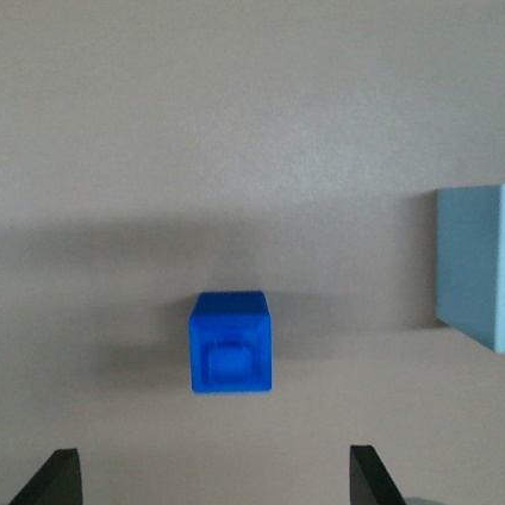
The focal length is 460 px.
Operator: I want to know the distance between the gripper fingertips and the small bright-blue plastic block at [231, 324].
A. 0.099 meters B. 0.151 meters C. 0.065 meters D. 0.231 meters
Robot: A. 0.099 meters
